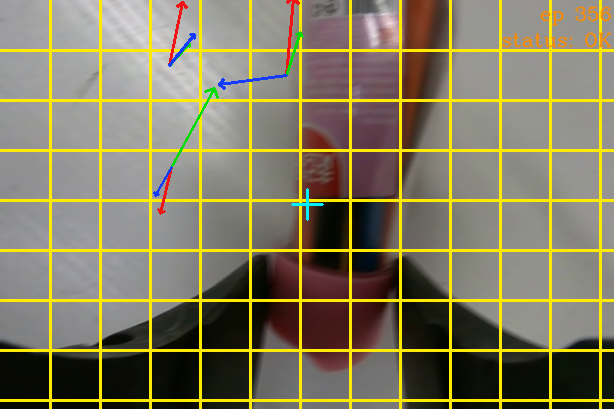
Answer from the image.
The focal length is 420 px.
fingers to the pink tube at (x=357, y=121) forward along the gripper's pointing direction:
1 cm.
